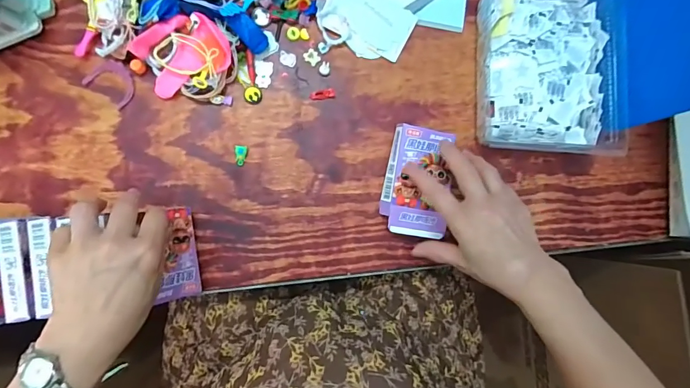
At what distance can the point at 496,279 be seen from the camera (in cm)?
36.8

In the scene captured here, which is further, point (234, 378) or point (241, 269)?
point (241, 269)

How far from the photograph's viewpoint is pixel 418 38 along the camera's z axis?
49.4 centimetres

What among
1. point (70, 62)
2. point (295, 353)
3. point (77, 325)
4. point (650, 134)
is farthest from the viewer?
point (650, 134)

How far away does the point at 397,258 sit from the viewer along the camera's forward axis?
47.2cm

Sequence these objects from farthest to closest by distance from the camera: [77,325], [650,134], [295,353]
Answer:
[650,134]
[295,353]
[77,325]

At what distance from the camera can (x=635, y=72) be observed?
1.484 ft

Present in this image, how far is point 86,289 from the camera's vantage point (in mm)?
310

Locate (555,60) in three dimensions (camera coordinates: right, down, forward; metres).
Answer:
(0.244, -0.155, 0.466)

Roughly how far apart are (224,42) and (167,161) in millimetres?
146

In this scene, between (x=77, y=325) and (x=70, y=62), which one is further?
(x=70, y=62)

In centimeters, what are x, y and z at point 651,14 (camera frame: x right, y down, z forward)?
(33.7, -19.7, 43.8)

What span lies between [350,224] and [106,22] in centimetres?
34.3

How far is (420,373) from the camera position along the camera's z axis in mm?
397

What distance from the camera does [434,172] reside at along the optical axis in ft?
1.502

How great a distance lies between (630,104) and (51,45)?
2.136 feet

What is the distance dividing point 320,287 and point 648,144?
46.7cm

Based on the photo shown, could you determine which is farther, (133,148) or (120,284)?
(133,148)

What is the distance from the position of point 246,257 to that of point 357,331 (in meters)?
0.145

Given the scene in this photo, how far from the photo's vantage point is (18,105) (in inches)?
17.53

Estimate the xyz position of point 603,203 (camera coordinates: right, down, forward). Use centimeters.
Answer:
(32.4, 1.2, 50.6)

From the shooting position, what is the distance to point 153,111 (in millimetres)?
456

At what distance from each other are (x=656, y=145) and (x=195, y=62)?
58.7 cm
